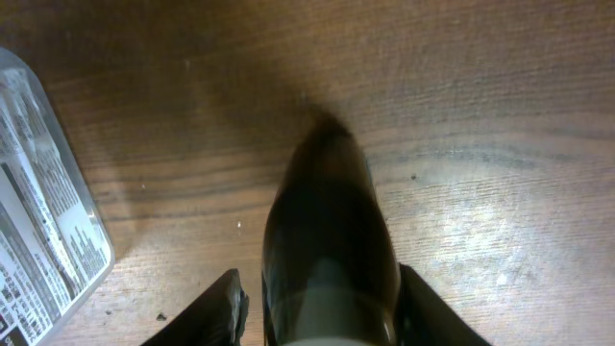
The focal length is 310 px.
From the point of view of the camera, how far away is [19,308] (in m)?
0.107

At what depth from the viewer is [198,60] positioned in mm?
123

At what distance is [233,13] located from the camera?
0.117 metres

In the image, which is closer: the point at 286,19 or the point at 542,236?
the point at 286,19

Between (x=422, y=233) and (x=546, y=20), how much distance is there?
0.096 m

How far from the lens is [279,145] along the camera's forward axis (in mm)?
134

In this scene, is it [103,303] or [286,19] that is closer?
[286,19]

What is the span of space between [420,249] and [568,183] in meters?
0.068

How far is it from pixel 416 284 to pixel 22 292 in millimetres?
132

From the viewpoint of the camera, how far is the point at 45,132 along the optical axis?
123 mm

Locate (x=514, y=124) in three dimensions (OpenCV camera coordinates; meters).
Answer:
(0.085, -0.019, 0.125)

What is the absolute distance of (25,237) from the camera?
112mm

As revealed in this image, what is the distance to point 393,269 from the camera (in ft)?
0.260

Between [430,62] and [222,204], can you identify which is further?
[222,204]

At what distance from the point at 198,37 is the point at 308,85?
47mm

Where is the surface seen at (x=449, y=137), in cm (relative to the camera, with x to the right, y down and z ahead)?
(6.0, -1.4, 12.9)

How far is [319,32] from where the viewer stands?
117 millimetres
